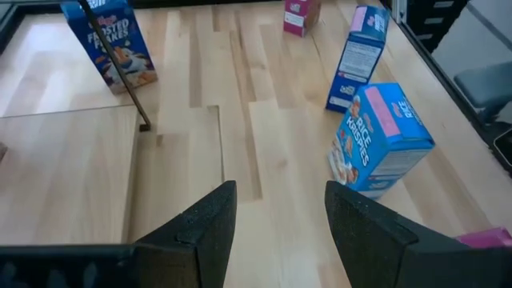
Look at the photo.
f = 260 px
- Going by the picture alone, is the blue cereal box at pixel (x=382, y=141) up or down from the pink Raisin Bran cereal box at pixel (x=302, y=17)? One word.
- down
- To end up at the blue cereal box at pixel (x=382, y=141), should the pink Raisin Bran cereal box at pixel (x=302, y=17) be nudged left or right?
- right
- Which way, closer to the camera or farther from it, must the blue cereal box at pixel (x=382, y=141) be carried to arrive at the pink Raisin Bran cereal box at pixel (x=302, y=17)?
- farther
